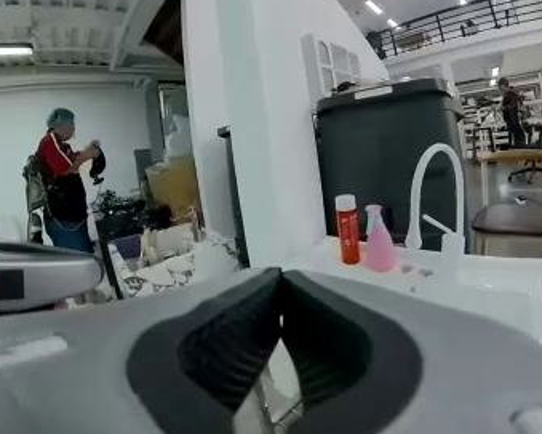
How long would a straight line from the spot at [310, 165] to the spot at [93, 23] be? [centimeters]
280.5 cm
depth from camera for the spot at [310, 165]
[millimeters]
873 mm
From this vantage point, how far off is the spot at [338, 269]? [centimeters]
73.9 cm
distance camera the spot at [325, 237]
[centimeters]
94.2 cm
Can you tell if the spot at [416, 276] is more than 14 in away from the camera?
yep
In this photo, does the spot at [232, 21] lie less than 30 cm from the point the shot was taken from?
nope
